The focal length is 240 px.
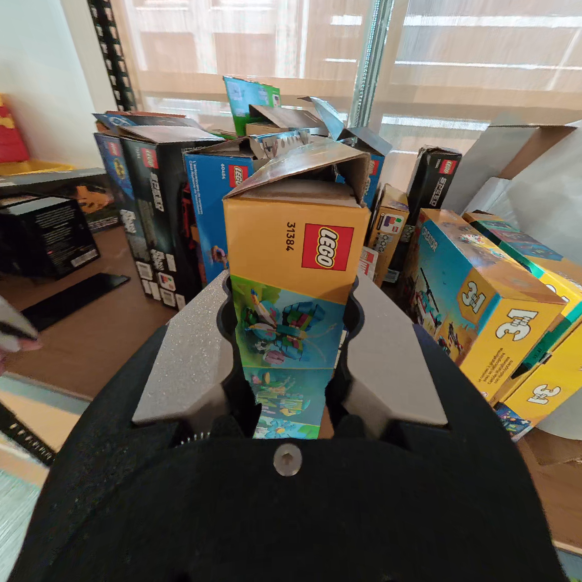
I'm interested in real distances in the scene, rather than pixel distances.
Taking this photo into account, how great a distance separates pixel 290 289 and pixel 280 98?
621 millimetres

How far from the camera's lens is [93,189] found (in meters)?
0.632

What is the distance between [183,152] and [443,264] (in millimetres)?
353

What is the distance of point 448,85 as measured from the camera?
53.8 centimetres

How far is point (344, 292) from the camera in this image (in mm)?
116

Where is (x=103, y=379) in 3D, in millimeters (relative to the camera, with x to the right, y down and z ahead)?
(-243, 115, 317)

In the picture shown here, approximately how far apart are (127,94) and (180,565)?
0.938 metres

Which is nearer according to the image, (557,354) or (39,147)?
(557,354)

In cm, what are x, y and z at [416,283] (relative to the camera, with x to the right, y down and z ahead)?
(19.1, -1.1, 37.2)

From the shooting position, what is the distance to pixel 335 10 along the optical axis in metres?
0.512

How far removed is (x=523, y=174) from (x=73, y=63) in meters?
1.118

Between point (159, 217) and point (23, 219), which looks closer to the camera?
point (159, 217)

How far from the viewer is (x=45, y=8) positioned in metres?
0.614

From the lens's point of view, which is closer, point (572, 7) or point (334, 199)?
point (334, 199)

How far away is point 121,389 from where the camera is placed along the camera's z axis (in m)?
0.067

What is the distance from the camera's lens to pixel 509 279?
0.212 m

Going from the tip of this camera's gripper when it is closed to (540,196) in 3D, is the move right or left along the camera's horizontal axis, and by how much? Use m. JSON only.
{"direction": "right", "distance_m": 0.390}

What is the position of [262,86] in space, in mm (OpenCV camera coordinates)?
(-58, -421, 502)

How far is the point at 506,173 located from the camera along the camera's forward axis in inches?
20.20

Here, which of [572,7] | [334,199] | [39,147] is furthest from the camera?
[39,147]

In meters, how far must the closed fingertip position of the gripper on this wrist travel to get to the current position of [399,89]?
0.654

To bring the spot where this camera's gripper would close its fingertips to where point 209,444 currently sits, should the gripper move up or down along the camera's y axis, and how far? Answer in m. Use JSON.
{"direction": "down", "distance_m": 0.047}

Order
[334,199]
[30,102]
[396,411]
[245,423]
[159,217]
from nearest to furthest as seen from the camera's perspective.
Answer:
[396,411]
[334,199]
[245,423]
[159,217]
[30,102]

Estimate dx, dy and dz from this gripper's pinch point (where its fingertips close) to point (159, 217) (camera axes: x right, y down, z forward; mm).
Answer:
(-179, -85, 179)

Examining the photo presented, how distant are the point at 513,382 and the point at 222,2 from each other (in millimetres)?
862

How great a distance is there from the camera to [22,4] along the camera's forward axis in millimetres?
622

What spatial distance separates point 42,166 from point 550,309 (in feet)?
4.501
